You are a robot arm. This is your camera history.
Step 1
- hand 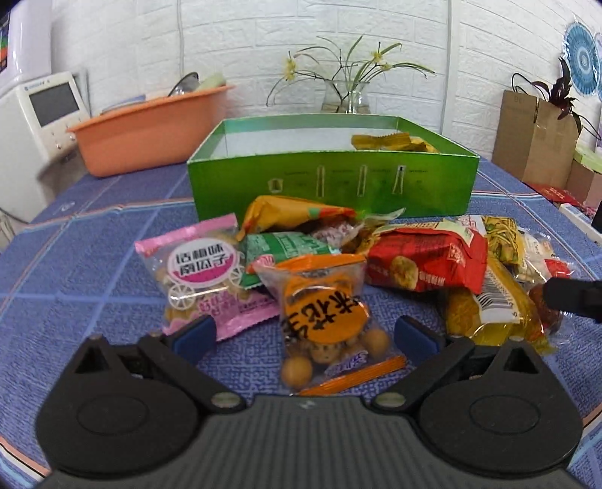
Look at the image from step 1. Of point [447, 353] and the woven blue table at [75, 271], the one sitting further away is the woven blue table at [75, 271].
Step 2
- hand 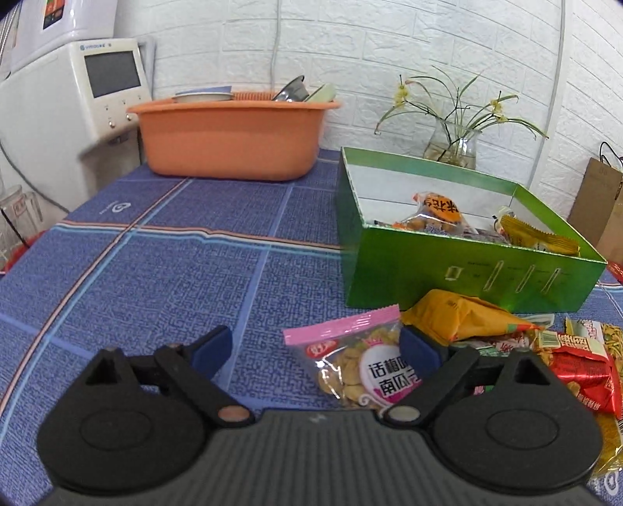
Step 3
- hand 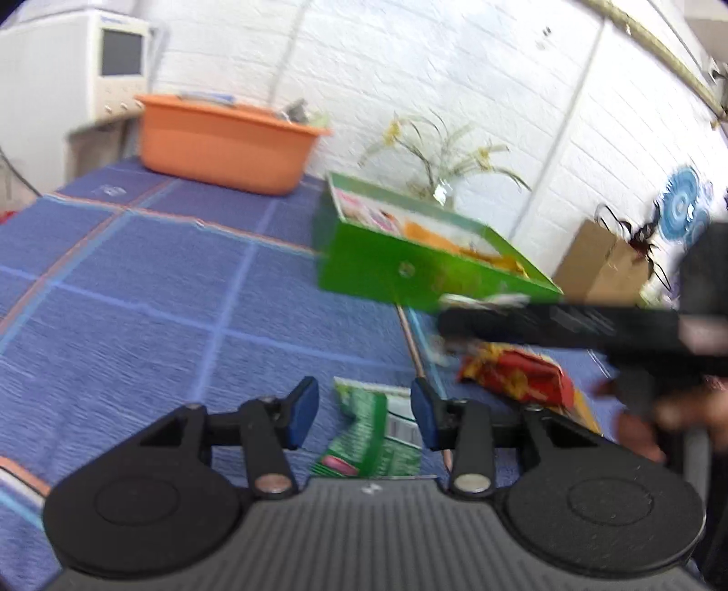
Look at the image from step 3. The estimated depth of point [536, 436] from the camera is 74 mm.
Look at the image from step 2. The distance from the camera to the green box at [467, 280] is 197 mm.
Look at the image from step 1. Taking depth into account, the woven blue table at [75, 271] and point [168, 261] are 143 mm apart.
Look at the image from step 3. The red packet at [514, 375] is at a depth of 252 mm.
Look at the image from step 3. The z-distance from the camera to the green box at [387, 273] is 308 mm.
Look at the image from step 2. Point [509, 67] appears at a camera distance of 446 mm.
